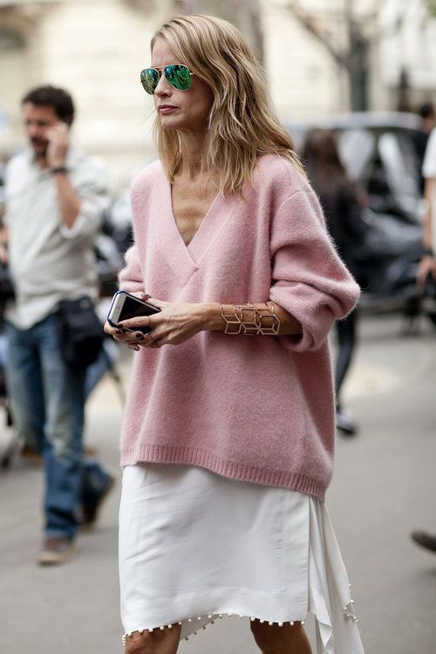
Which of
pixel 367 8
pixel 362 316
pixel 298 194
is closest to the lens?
pixel 298 194

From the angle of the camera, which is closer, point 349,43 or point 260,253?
point 260,253

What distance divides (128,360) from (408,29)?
44.1m

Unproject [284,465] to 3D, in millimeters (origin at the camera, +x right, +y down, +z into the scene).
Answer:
(165, 341, 4754)

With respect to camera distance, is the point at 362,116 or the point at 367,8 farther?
the point at 367,8

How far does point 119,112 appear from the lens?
5342 cm

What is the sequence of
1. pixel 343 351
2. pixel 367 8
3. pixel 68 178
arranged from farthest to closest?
pixel 367 8 > pixel 343 351 > pixel 68 178

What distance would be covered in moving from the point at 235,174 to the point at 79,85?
161ft

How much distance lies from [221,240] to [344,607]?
1.00 meters

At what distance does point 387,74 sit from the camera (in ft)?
203

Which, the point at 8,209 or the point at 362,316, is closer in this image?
the point at 8,209

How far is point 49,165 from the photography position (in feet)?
28.2

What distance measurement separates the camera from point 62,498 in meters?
8.51

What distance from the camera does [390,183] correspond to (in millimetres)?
21666

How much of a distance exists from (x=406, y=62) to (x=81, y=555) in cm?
5512

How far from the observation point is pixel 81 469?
8724 millimetres

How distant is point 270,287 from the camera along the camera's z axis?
4.81 m

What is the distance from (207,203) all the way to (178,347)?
377mm

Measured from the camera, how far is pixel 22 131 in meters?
51.0

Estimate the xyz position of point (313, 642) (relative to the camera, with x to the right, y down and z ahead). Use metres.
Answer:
(0.34, 1.14, 6.95)

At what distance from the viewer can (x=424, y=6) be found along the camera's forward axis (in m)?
16.4

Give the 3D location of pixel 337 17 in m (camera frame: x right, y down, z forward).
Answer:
(3.26, -8.43, 52.38)

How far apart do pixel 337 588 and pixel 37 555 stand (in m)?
4.06
